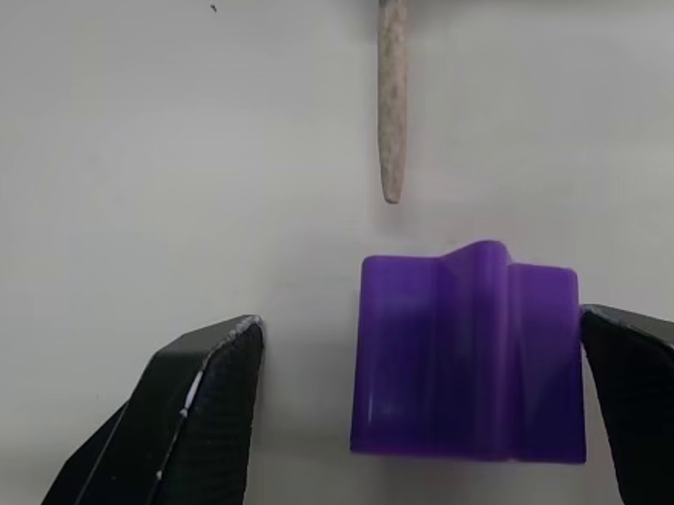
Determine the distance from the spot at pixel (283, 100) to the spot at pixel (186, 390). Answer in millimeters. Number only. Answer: 65
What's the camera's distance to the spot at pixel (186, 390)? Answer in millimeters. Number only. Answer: 72
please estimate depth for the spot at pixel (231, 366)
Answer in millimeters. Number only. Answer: 88
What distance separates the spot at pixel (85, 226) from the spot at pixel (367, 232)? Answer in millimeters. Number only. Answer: 50
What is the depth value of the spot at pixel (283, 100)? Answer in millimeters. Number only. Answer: 118
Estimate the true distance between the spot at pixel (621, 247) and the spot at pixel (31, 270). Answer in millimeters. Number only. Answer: 107
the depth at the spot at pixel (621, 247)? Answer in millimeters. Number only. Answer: 111
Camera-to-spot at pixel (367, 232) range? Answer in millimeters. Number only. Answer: 110
